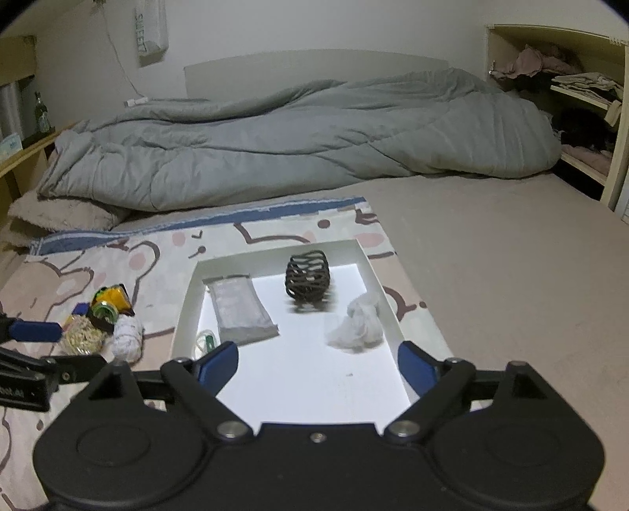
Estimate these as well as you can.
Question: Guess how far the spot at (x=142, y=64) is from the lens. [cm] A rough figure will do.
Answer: I'd say 83 cm.

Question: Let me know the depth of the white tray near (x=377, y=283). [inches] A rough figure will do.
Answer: Its depth is about 15 in.

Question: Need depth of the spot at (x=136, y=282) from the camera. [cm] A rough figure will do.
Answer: It's 49 cm away.

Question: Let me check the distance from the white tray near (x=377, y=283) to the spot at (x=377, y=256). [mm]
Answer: About 113 mm.

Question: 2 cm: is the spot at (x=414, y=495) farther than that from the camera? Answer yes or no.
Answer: Yes.

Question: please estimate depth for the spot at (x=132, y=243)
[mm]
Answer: Roughly 551 mm from the viewpoint.

